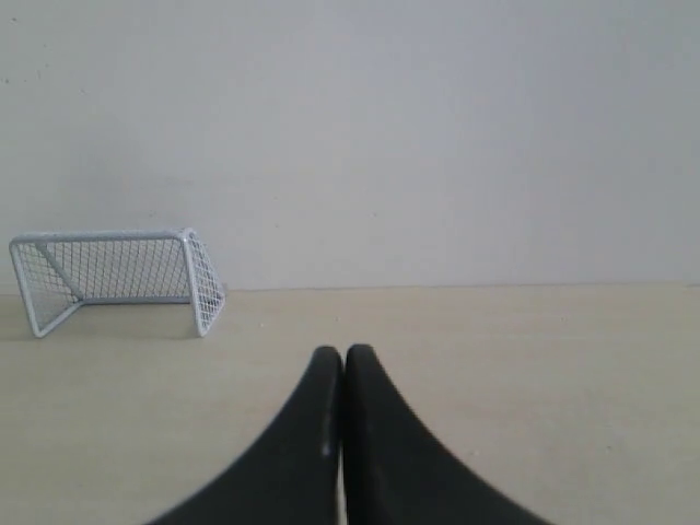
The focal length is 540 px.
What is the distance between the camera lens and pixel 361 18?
22.93 inches

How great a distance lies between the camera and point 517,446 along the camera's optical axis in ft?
1.403

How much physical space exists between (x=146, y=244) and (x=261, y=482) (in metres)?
0.655

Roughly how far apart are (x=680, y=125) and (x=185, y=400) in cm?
59.2

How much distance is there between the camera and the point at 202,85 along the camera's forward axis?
2.055ft

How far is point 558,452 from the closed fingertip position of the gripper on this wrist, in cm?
36.6

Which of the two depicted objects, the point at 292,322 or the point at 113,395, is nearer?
the point at 113,395

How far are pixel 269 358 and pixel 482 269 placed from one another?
0.961ft

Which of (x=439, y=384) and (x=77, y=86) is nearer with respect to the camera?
(x=439, y=384)

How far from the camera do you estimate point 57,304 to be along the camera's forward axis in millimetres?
718

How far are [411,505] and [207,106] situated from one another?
0.628 meters

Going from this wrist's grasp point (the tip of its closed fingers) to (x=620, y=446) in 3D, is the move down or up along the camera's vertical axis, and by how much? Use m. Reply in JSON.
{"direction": "down", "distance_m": 0.127}

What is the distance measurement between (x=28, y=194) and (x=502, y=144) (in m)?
0.597

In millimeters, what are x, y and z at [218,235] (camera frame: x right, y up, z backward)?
(-169, 7, -701)

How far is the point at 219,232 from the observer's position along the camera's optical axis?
2.295 feet

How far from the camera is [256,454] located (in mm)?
75

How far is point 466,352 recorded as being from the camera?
0.556 metres

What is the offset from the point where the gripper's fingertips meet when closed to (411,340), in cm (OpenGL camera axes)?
(6.9, -7.6, -46.3)

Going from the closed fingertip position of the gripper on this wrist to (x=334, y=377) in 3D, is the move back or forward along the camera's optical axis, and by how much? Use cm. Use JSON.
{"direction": "back", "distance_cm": 2.2}

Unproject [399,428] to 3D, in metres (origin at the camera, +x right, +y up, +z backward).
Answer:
(0.008, -0.029, -0.083)

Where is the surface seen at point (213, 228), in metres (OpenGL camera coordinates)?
(-0.174, 0.017, -0.697)

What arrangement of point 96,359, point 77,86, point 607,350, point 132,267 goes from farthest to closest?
point 132,267 → point 77,86 → point 96,359 → point 607,350

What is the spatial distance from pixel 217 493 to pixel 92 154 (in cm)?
69.4

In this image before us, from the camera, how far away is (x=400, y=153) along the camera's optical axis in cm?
63.6

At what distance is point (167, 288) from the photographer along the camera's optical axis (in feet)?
2.311

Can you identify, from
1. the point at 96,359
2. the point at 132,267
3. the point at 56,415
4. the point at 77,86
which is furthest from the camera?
the point at 132,267

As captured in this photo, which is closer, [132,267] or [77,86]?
[77,86]
